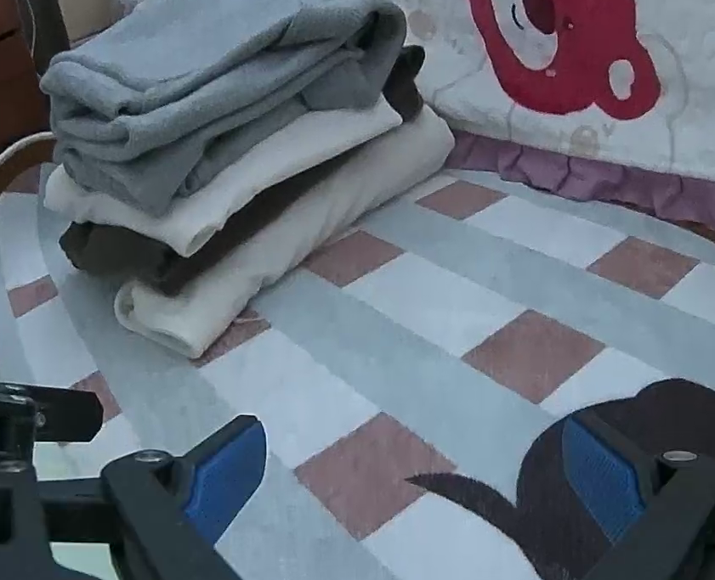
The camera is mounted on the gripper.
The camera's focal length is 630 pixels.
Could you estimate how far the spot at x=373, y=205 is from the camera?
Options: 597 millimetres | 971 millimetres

597 millimetres

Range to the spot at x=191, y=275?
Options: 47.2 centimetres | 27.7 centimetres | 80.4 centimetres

47.2 centimetres

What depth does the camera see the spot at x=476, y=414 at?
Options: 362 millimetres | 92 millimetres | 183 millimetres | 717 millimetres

362 millimetres

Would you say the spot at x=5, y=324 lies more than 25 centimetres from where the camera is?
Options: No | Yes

Yes

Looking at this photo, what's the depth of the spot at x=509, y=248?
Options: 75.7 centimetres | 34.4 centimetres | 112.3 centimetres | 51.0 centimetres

51.0 centimetres

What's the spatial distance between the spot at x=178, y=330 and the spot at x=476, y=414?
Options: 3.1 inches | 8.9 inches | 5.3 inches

8.9 inches

